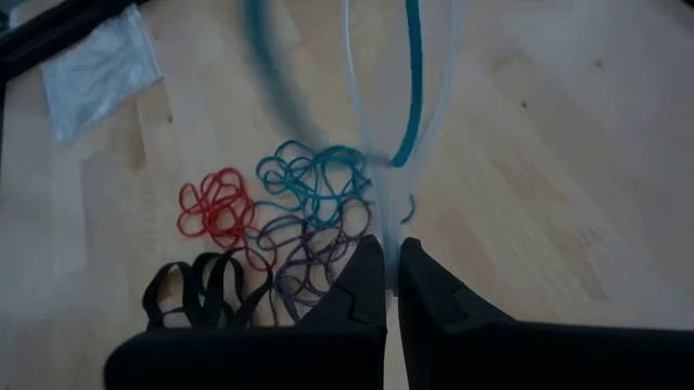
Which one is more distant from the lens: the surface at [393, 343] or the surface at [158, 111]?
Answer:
The surface at [158, 111].
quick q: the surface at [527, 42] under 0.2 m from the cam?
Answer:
No.
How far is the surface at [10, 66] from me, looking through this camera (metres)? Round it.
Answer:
0.51 m.
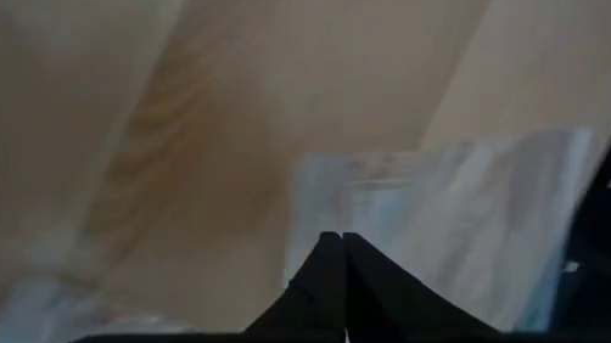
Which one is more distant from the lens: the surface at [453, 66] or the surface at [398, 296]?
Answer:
The surface at [453, 66].
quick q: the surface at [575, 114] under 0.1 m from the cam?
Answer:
No.
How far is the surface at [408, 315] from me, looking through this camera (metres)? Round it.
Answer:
0.06 m.
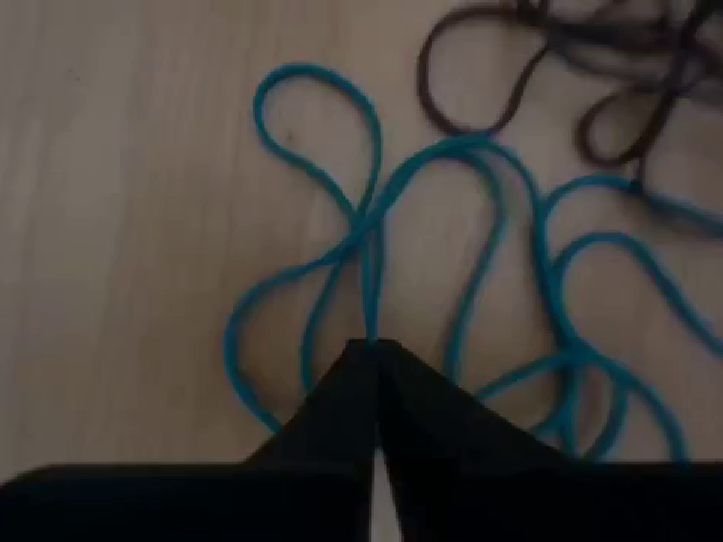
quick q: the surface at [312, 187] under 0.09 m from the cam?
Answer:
No.
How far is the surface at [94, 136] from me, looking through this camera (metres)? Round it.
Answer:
0.11 m.
